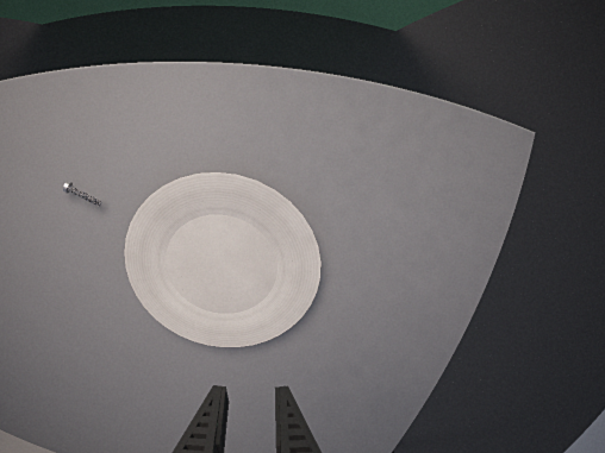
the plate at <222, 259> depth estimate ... 387 mm.
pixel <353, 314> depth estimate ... 440 mm.
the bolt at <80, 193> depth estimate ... 331 mm.
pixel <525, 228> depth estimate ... 1242 mm.
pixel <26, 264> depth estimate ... 369 mm.
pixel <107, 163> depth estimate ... 332 mm.
